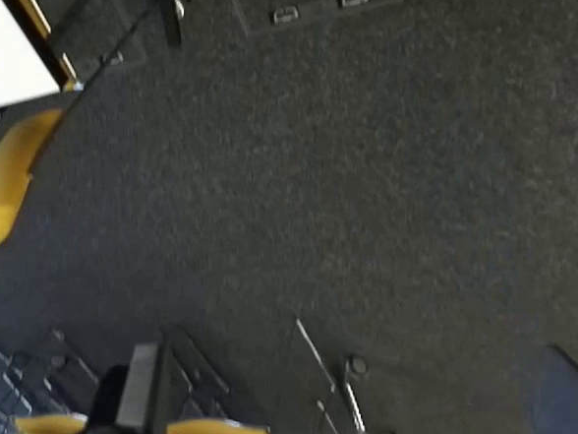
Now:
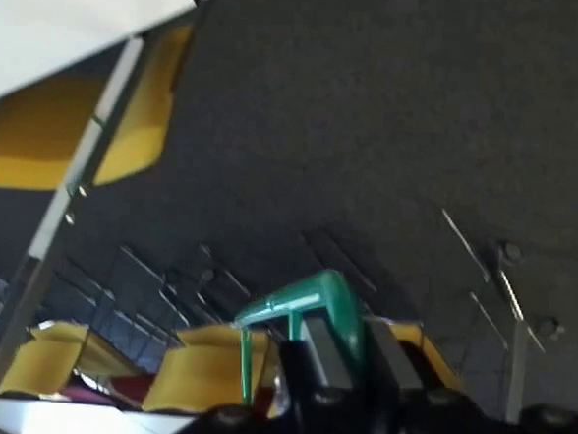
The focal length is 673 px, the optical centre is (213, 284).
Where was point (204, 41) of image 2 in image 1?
[74, 130]
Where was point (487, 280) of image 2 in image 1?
[333, 391]
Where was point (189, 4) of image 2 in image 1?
[53, 89]
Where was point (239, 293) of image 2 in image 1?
[89, 383]
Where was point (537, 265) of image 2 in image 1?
[379, 382]
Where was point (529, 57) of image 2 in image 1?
[382, 189]
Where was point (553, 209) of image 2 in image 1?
[397, 330]
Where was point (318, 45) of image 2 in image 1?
[191, 149]
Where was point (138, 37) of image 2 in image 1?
out of view
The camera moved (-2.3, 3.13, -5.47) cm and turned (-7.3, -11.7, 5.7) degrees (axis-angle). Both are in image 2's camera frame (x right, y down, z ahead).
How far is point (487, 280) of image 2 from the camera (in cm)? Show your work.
Same point in image 1: (333, 391)
Lens distortion: small
Corrected for the turn = (333, 391) rotated by (7.3, 11.7, -5.7) degrees = (486, 288)
Shift in y = 288 - 280 = 8 px, too small to triangulate
Depth by eye: about 240.4 cm
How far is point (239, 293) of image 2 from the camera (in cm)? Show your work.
Same point in image 1: (89, 383)
Lens distortion: small
Corrected for the turn = (89, 383) rotated by (7.3, 11.7, -5.7) degrees = (234, 300)
Shift in y = 300 - 293 = 7 px, too small to triangulate
Depth by eye: about 307.9 cm
